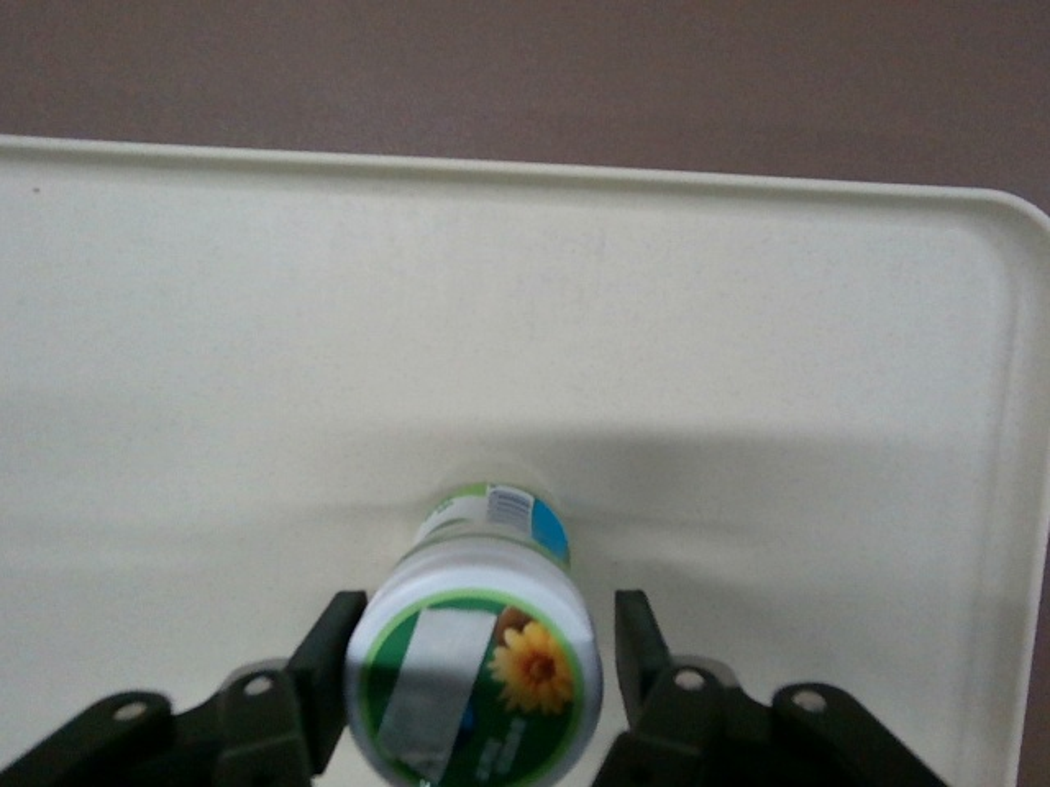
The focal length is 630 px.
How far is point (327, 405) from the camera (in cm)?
20.6
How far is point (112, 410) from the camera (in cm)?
20.5
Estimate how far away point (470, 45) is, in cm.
19.8
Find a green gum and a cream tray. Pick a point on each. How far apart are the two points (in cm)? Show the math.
Green gum: pixel (476, 687), depth ≈ 12.7 cm
Cream tray: pixel (246, 295), depth ≈ 20.2 cm
Gap across the image ≈ 12.1 cm
Depth gap = 20.2 − 12.7 = 7.5 cm
Total distance = √(gap across the image² + depth gap²) = √(12.1² + 7.5²) = 14.2 cm
